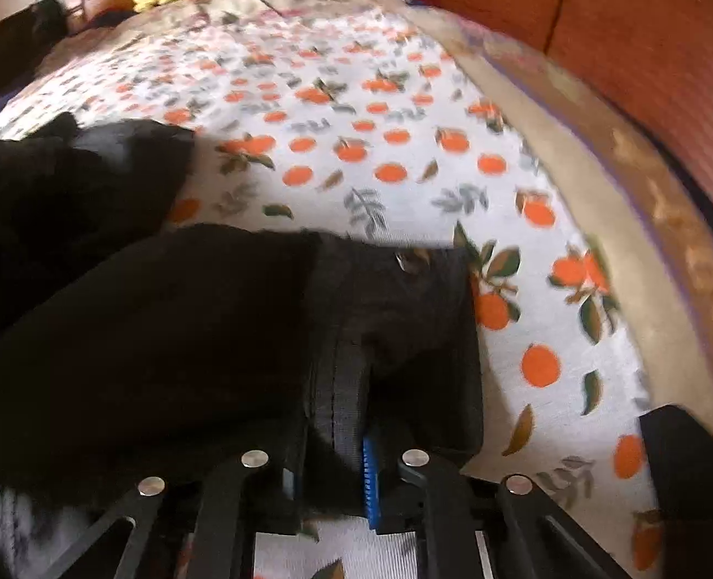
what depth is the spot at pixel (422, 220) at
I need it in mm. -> 190
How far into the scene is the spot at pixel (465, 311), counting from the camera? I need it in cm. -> 15.0
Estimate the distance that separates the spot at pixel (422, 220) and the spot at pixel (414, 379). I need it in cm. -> 10.0
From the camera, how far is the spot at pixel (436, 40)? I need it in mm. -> 344
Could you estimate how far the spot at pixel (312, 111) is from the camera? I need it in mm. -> 271
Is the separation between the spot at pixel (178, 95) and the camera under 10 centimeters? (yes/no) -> No
